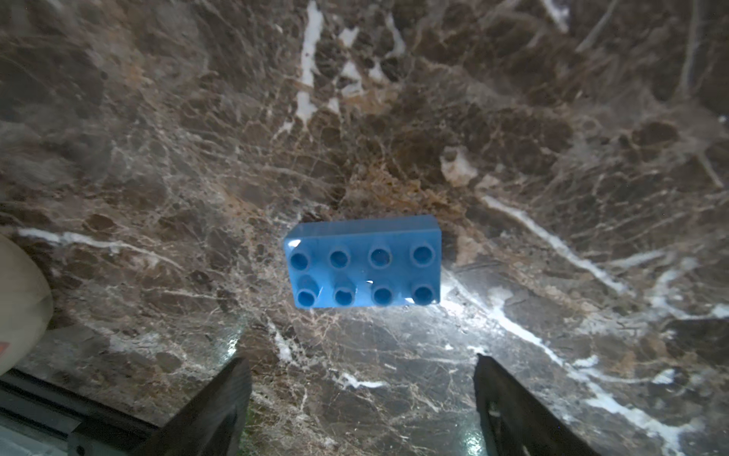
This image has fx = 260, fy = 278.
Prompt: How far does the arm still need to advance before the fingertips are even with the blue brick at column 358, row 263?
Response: Around 26 millimeters forward.

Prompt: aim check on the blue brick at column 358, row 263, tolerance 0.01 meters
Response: No.

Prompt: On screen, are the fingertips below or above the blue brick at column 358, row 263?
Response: In the photo, the fingertips are below the blue brick at column 358, row 263.

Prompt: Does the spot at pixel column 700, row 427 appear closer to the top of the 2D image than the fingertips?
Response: No.

